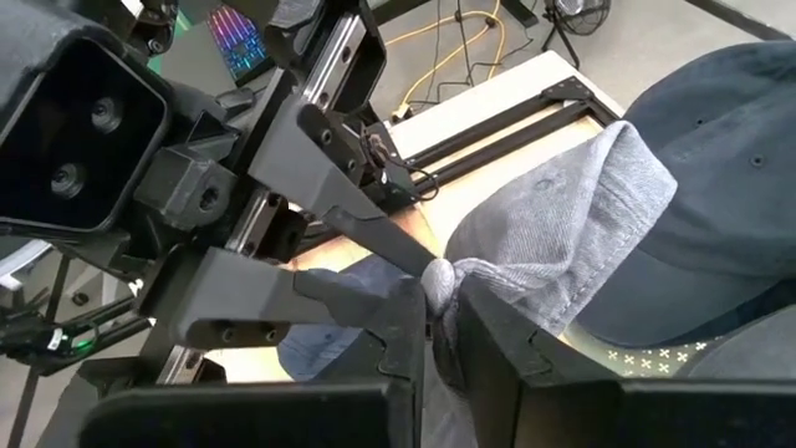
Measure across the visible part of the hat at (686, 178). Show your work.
Real span ≈ 19.1 cm
Edge pixels: (686, 65), (686, 331)
Apparent span = 331 - 65 = 266 px
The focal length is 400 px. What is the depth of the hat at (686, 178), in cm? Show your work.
Distance from the camera = focal length · real span / apparent span = 400 · 19.1 / 266 = 28.7 cm
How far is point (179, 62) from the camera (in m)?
1.08
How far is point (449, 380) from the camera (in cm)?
10.0
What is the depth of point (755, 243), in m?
0.24
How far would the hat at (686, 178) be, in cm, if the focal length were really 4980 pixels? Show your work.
Distance from the camera = focal length · real span / apparent span = 4980 · 19.1 / 266 = 357.6 cm
